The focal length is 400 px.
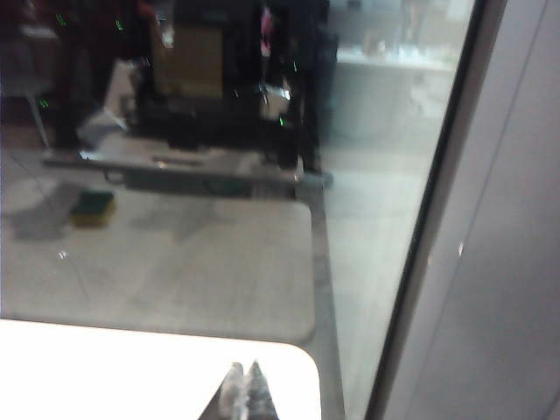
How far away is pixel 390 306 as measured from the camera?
58.0 centimetres

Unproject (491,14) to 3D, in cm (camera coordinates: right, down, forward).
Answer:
(19.2, -18.1, 37.2)

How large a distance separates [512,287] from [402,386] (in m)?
0.21

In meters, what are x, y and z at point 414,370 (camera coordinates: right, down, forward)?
(0.180, 0.226, 0.557)

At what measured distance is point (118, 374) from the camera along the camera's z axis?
20.70 inches

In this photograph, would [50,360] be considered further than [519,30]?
Yes

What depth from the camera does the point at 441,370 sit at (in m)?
0.55

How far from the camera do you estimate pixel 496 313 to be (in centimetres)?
50.4

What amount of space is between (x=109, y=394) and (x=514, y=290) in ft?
1.69

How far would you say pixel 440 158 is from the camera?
0.46 metres

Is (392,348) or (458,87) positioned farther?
(392,348)

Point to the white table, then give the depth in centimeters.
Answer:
[106,368], 53.2 centimeters

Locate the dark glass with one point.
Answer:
[220, 220]

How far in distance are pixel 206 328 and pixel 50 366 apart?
0.679 feet

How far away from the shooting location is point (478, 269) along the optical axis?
47.5cm

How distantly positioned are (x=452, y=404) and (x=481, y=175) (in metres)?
0.36

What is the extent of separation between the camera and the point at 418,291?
50.1cm

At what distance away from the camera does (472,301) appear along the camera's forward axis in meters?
0.50
